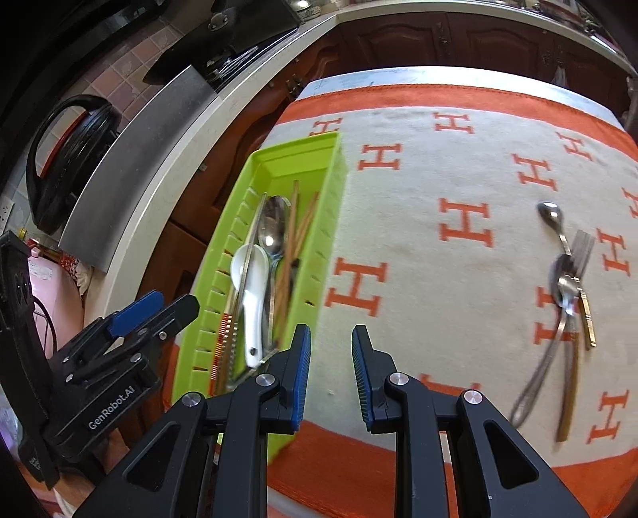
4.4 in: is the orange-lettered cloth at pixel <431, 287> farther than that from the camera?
Yes.

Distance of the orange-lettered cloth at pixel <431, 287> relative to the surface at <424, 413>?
5.3 in.

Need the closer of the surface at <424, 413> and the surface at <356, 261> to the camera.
The surface at <424, 413>.

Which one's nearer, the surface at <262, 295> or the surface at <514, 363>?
The surface at <514, 363>.

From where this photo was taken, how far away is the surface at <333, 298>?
8.2 in.

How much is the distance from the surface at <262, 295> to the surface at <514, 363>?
8.7 in.

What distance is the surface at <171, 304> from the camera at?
5.3 in.

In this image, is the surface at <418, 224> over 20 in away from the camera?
No.

